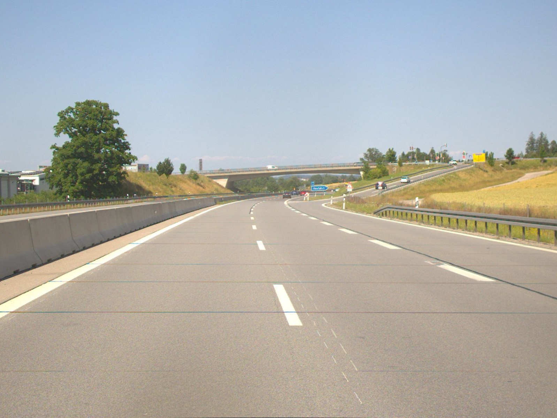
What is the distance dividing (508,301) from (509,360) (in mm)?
5864

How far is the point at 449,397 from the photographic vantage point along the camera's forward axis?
8.96m

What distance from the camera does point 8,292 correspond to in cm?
1796

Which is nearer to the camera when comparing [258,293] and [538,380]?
[538,380]

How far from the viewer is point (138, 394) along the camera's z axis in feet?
29.2

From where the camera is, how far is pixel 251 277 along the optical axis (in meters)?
20.8

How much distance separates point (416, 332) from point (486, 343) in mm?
1105

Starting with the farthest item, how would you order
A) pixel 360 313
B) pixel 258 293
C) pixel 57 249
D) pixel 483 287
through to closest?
1. pixel 57 249
2. pixel 483 287
3. pixel 258 293
4. pixel 360 313

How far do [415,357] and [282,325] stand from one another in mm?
2760

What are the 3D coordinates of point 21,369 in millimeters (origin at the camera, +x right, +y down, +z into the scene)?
(-2196, 1364, 10190)

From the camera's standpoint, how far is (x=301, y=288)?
1862 centimetres

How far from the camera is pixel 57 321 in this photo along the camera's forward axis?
13895mm

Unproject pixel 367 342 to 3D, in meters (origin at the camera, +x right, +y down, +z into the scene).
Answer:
(0.91, 1.35, 12.11)

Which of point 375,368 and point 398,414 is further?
point 375,368

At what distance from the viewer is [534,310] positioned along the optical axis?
15546 mm

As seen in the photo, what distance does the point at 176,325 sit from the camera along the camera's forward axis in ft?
44.5

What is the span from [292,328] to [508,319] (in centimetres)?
284

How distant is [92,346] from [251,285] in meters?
7.37

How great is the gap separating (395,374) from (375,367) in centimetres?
54

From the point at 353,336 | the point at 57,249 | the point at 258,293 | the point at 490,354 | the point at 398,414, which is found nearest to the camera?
the point at 398,414

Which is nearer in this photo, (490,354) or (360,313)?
(490,354)

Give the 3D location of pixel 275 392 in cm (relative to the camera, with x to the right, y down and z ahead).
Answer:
(-3, 139, 911)

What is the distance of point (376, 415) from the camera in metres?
8.24
